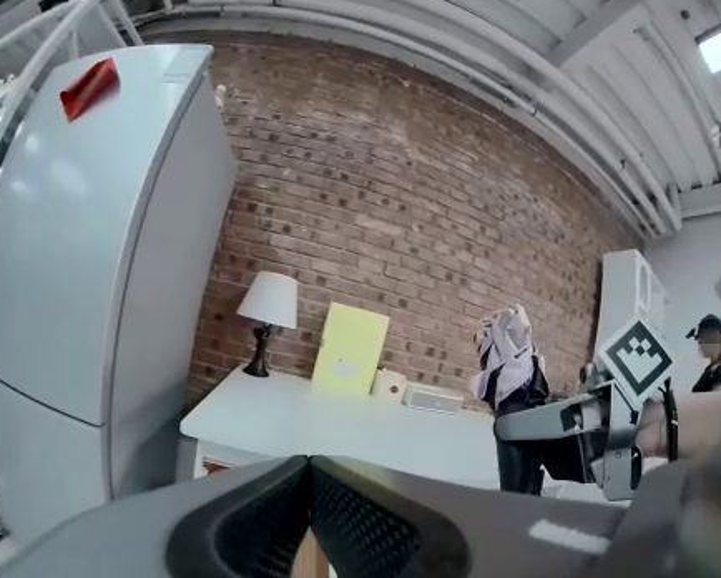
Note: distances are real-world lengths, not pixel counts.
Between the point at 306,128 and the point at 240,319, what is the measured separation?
90.3cm

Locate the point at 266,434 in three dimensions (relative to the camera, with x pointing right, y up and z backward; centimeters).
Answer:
(-17.3, -27.8, -40.4)

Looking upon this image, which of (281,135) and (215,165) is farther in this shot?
(281,135)

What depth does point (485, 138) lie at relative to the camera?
135.6 centimetres

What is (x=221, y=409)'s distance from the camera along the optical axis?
437 millimetres

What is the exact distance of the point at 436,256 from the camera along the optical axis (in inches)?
45.53

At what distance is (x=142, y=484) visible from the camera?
0.397 metres

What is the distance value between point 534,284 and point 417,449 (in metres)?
1.196

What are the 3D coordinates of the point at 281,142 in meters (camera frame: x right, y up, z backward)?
(-0.318, 0.664, -1.029)

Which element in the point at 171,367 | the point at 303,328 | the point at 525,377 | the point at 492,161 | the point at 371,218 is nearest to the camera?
the point at 525,377

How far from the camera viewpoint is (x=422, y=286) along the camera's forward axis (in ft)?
3.682

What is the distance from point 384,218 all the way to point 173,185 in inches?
32.54

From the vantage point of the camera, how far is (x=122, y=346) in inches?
13.53

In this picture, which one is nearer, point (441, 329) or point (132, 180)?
point (132, 180)

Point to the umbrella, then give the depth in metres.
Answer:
[504, 351], 0.267 metres

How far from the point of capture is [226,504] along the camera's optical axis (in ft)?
0.162

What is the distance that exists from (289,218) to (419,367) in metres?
0.840

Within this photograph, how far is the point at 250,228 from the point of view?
950 millimetres
